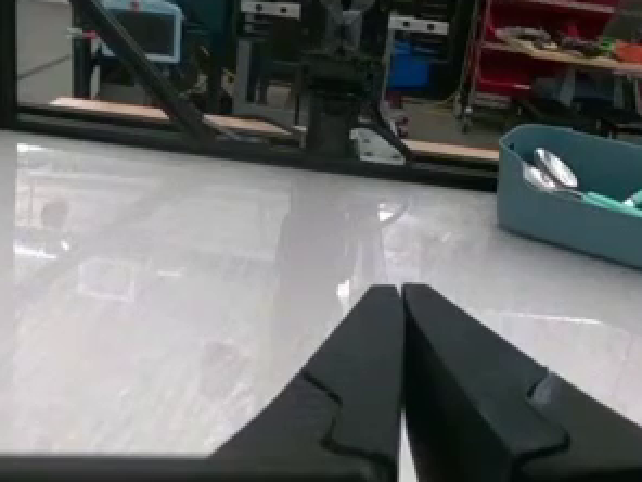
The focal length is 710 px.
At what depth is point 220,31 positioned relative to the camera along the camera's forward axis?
250.9 cm

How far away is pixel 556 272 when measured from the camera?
1.850 ft

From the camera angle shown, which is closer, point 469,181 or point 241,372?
point 241,372

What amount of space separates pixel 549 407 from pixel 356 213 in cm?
56.1

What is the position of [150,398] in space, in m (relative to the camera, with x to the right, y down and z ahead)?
(-0.085, 0.078, 0.357)

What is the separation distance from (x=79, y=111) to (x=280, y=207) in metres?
0.293

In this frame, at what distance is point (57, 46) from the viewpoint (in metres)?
3.358

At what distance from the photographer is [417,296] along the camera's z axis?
0.335 ft

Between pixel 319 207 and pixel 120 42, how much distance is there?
10.03 inches

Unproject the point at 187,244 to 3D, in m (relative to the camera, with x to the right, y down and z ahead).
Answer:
(-0.099, 0.002, 0.526)

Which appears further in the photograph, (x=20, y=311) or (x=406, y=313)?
(x=20, y=311)

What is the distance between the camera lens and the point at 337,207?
2.097 ft

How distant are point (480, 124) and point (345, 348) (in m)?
3.595

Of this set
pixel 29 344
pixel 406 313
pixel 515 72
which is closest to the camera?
pixel 406 313

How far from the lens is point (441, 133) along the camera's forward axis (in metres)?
3.330

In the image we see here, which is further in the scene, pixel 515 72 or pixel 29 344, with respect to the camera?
pixel 515 72

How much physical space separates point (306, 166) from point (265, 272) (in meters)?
0.249

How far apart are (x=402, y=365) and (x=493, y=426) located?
1.7cm

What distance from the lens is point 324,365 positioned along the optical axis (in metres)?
0.077

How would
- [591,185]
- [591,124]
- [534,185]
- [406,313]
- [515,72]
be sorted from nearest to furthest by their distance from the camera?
[406,313]
[534,185]
[591,185]
[591,124]
[515,72]

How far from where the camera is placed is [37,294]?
434 millimetres

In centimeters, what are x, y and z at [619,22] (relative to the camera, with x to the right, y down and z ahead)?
(148.3, -108.3, 338.8)

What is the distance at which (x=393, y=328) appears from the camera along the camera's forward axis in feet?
0.287
